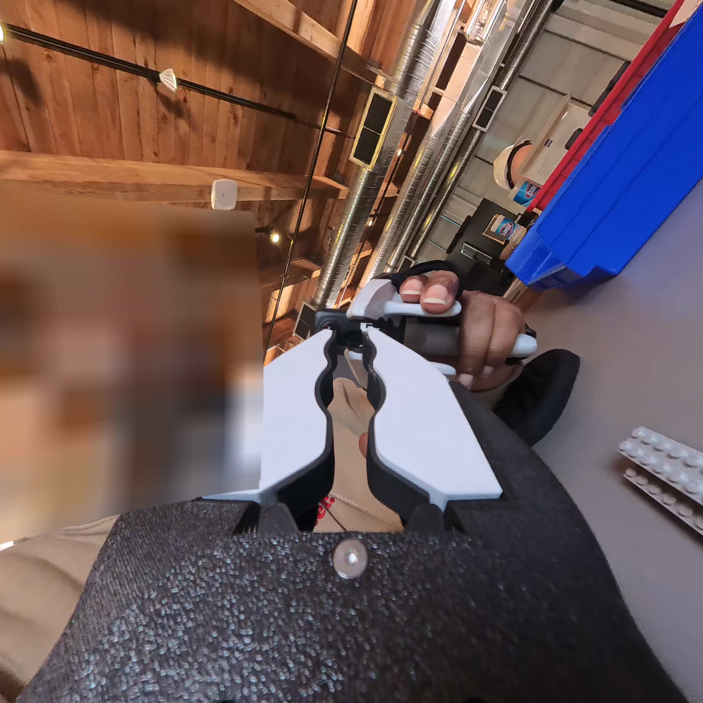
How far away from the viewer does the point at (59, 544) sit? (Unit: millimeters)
256
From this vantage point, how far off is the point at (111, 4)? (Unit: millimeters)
1688
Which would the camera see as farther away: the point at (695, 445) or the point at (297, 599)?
point at (695, 445)
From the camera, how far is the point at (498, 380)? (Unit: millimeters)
231
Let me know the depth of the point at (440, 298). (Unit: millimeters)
155
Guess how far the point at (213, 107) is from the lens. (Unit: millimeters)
2457
